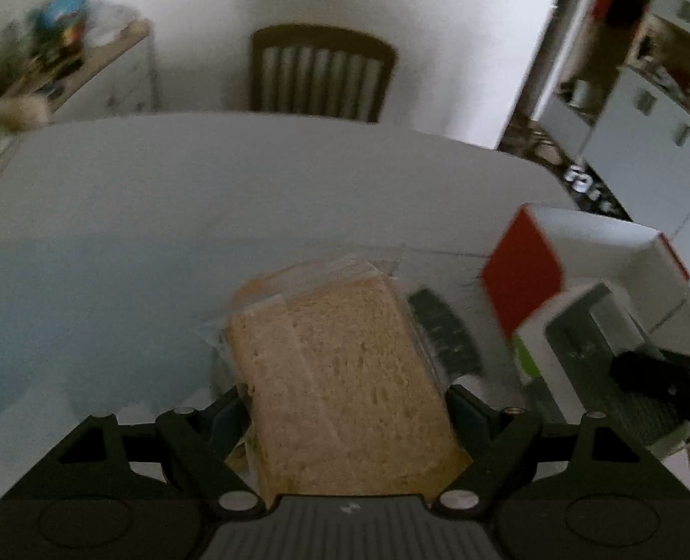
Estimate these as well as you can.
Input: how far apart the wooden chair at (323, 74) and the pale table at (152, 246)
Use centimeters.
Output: That's roughly 95.9 cm.
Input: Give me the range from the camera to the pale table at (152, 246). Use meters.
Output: Close to 0.367 m.
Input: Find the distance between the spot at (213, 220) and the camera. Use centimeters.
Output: It's about 40.4 cm away.
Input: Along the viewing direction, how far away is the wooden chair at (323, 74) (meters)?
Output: Estimated at 1.082 m.
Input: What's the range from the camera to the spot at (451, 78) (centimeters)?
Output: It's about 114.6 cm away.
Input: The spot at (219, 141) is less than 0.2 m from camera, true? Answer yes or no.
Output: no
